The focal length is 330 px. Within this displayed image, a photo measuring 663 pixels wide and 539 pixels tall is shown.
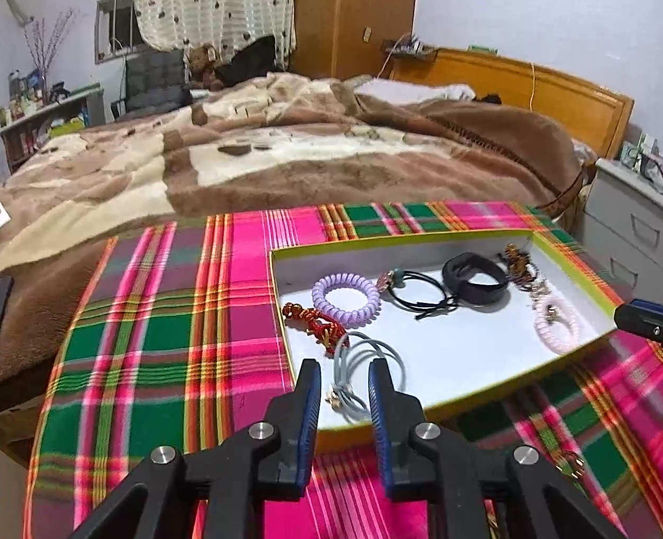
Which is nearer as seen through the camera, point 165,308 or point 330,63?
point 165,308

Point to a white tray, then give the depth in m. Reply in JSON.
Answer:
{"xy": [457, 352], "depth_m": 0.212}

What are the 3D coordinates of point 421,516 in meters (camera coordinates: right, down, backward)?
(0.044, 0.124, -0.124)

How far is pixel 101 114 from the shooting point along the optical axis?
5.327 feet

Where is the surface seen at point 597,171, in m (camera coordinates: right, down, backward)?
(0.733, -0.285, -0.645)

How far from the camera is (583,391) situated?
0.585 feet

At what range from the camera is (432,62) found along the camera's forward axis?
59.97 inches

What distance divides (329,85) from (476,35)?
90.2 cm

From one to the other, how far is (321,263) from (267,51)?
96.84 inches

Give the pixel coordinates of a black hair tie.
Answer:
[420, 291]

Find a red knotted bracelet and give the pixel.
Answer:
[313,322]

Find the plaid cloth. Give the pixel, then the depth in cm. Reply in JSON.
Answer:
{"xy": [155, 337], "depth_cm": 21.0}

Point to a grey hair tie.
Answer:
[367, 363]

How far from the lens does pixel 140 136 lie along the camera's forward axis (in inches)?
33.56

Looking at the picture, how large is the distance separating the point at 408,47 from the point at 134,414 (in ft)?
6.793

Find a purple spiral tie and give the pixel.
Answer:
(345,295)

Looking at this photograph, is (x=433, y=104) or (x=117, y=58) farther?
(x=117, y=58)

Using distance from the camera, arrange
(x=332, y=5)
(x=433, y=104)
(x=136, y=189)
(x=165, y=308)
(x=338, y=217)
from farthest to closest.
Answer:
(x=332, y=5), (x=433, y=104), (x=136, y=189), (x=338, y=217), (x=165, y=308)

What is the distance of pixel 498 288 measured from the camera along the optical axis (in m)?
0.244

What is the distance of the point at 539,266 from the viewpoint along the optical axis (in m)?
0.301

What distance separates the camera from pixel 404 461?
68 millimetres

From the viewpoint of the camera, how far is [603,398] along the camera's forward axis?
17.1 cm

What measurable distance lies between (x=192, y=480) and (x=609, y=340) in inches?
13.35
